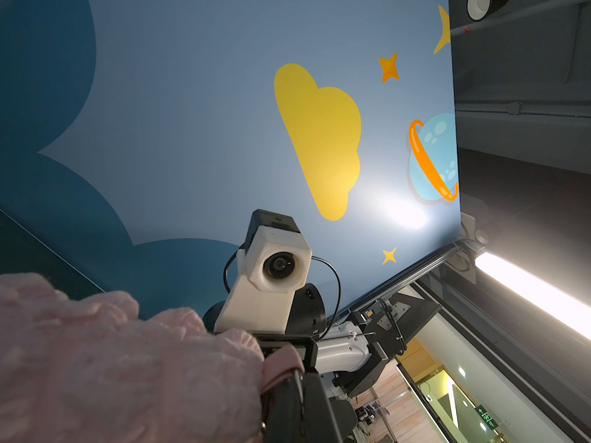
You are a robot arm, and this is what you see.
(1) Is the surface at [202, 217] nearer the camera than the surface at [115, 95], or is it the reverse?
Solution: the surface at [115, 95]
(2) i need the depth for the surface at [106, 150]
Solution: 0.47 metres
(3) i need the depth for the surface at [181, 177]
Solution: 0.52 metres
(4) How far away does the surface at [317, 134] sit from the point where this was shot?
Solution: 0.57 metres
